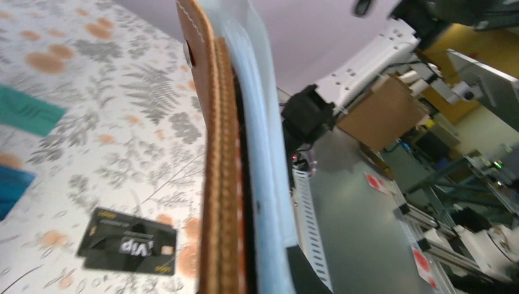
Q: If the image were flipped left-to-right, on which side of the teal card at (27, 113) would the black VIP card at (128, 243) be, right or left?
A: Left.
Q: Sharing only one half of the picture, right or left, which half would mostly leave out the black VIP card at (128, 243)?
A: Right.
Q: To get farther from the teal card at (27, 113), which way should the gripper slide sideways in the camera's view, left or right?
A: Right.
